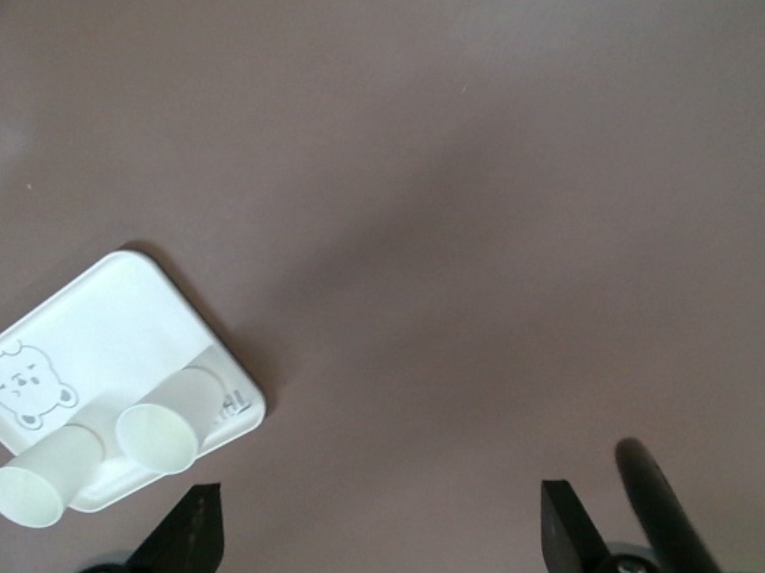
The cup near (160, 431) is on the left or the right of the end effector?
Left.
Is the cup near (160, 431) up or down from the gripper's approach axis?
Down.
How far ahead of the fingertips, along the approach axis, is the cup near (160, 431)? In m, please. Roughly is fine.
0.30 m.
